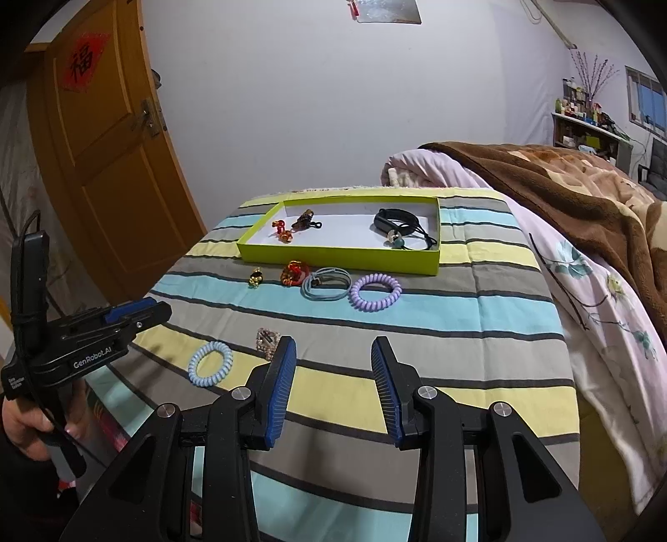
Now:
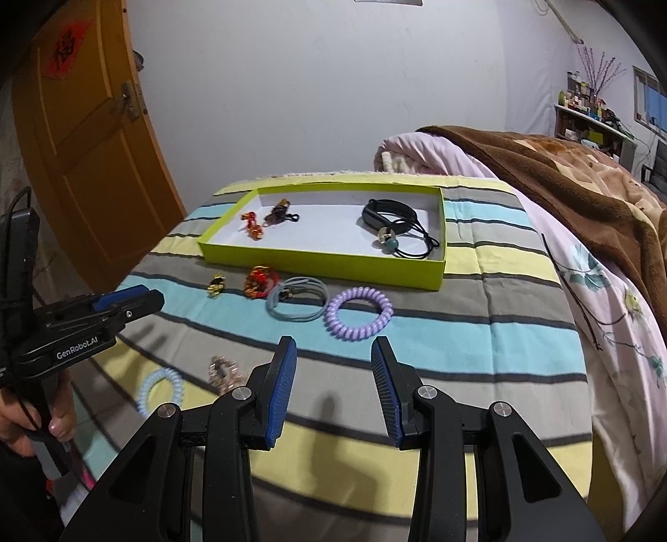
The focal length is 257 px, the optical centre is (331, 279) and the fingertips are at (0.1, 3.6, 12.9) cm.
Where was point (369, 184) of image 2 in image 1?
[378, 197]
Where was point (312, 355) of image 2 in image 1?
[341, 323]
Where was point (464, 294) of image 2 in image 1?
[456, 277]
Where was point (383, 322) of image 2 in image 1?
[394, 297]
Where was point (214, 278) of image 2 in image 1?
[254, 272]
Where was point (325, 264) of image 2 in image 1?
[347, 258]
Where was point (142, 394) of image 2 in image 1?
[192, 364]
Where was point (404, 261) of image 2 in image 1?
[409, 253]
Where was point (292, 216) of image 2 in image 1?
[315, 223]
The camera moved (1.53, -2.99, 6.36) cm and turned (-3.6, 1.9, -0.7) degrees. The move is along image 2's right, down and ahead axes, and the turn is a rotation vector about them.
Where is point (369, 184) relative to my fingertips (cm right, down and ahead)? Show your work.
In image 1: (378, 197)
Lens distortion: small
Corrected for the turn = (378, 197) rotated by (3.6, -1.9, 0.7) degrees = (371, 180)
Parallax in y = 180 - 184 = -4 px, too small to triangulate
Estimated depth ≈ 31.8 cm
Right of the camera ≈ 4.9 cm
Down from the camera ≈ -12.5 cm
From the fingertips = (right, down, depth) - fingertips = (4.9, -12.5, 31.8) - (0.1, 3.6, 12.9) = (4.8, -16.1, 18.9) cm
Between the fingers? no
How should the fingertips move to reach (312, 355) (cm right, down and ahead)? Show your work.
In image 1: (341, 323)
Lens distortion: small
Corrected for the turn = (341, 323) rotated by (3.6, -1.9, 0.7) degrees = (332, 307)
Parallax in y = 307 - 355 = -48 px
Pixels from centre = 307 - 279 = 28 px
Depth = (focal length × move down - pixels from centre × move ahead) / parallax = (257 × (-2.99) - 28 × 6.36) / (-48) = (-768.43 - 178.08) / (-48) = -946.51 / (-48) = 19.7 cm
Right of the camera ≈ -1.6 cm
Down from the camera ≈ 6.0 cm
From the fingertips = (right, down, depth) - fingertips = (-1.6, 6.0, 19.7) - (0.1, 3.6, 12.9) = (-1.7, 2.4, 6.8) cm
Between the fingers? no
